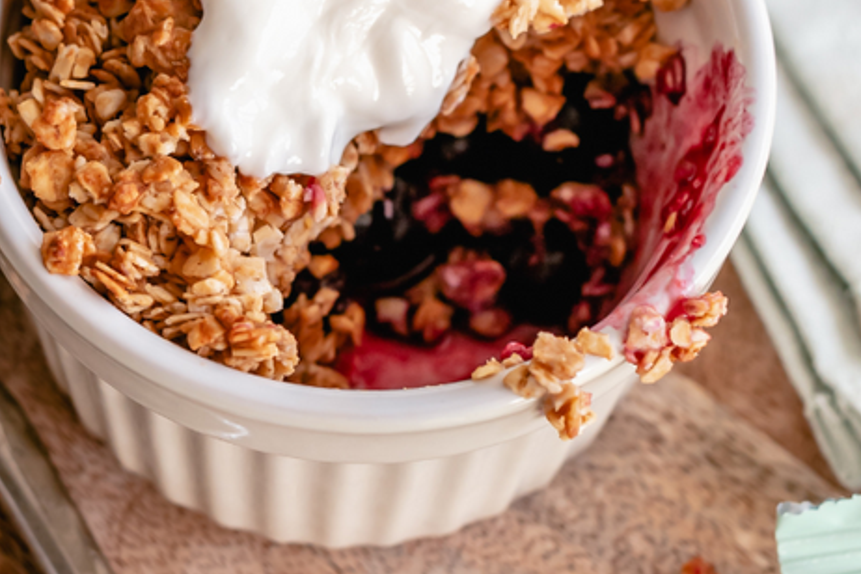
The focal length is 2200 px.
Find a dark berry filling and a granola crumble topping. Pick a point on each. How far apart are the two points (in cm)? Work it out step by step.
Dark berry filling: pixel (494, 235), depth ≈ 25.6 cm
Granola crumble topping: pixel (310, 226), depth ≈ 23.8 cm
Offset across the image ≈ 2.0 cm
Depth offset = 25.6 − 23.8 = 1.8 cm
Straight-line distance = √(offset across the image² + depth offset²) = √(2.0² + 1.8²) = 2.7 cm
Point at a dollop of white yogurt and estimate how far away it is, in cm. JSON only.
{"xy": [340, 13], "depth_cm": 23.4}
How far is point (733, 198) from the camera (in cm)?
23.4
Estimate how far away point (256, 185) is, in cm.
23.2
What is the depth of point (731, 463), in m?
0.28
